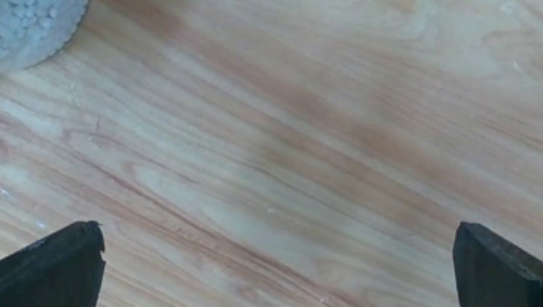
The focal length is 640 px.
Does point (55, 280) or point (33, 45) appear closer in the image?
point (55, 280)

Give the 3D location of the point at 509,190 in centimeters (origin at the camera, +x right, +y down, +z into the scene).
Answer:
(8.5, 1.3, 22.5)

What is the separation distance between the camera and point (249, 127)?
0.740 feet

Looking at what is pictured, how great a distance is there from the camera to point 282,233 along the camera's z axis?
0.762 feet

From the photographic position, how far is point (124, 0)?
220 millimetres

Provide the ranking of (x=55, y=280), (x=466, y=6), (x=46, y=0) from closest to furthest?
(x=55, y=280)
(x=46, y=0)
(x=466, y=6)

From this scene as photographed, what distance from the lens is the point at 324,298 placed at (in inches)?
9.30

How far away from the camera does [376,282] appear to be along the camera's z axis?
0.23 metres

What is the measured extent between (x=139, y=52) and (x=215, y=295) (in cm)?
9.2

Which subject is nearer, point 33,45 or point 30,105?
point 33,45

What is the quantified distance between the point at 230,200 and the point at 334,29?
7.1 cm

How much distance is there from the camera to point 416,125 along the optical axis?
0.729 feet

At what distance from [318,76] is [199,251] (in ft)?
0.25

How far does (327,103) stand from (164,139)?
0.192 feet

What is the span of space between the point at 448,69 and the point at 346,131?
0.134 feet

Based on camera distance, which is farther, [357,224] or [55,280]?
[357,224]

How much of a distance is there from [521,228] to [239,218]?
0.10 meters

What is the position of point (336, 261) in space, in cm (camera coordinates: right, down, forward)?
(2.4, 3.9, 23.3)

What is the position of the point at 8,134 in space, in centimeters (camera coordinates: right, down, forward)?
(-9.3, -0.7, 23.1)

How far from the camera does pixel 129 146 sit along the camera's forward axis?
0.752ft

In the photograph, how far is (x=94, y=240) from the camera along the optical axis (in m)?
0.15

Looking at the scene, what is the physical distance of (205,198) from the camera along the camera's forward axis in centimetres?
23.1

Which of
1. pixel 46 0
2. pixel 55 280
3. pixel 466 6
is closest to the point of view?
pixel 55 280
